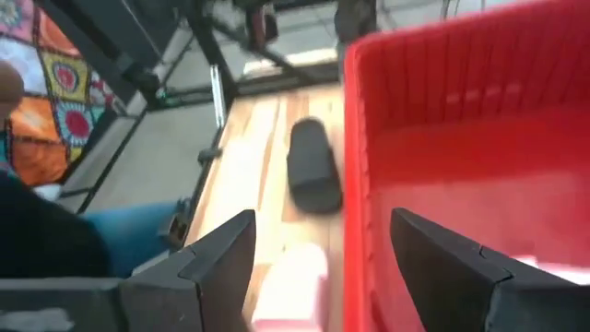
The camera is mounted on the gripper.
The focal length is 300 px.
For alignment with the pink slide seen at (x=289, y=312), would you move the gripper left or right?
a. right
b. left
b.
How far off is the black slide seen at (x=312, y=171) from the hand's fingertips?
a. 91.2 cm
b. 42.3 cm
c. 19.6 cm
b.
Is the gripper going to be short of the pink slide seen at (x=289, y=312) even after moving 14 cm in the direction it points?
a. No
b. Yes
b.
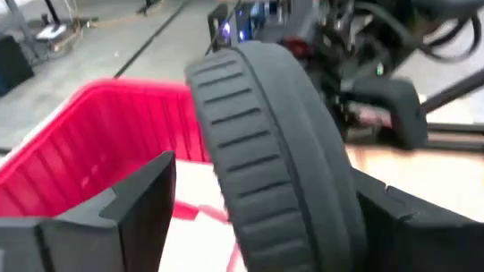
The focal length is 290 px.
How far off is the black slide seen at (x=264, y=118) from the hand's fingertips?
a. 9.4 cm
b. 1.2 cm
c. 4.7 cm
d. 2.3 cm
c.
